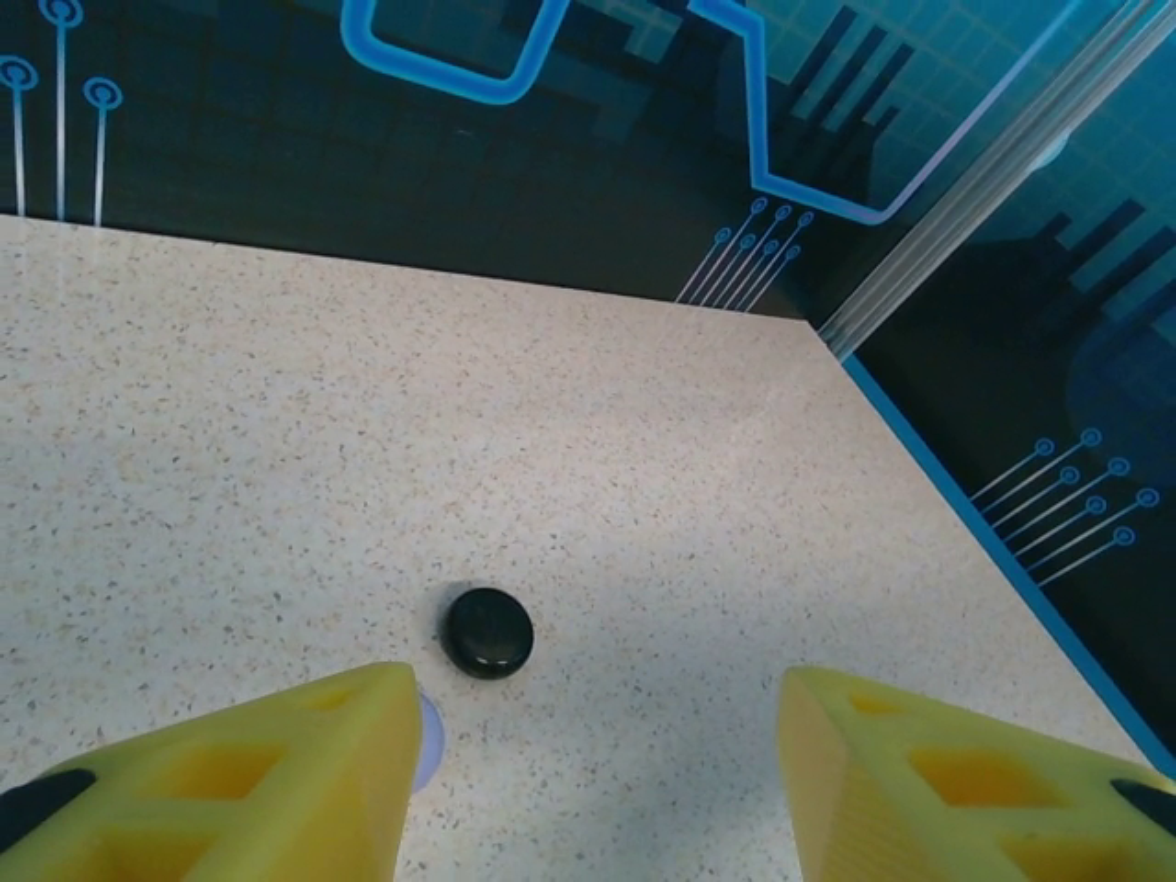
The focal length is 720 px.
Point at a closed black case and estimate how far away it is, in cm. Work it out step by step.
Position in the image: (489, 631)
Opposite edges: (454, 600), (520, 666)
Size in pixels = sqrt((520 - 454)**2 + (666 - 600)**2) = 93 px
Actual size ~ 4.8 cm
Distance from the camera = focal length * actual size / size in pixels = 720 * 4.8 / 93 = 37.2 cm
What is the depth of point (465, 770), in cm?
33.3
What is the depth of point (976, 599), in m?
0.65
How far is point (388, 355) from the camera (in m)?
0.49
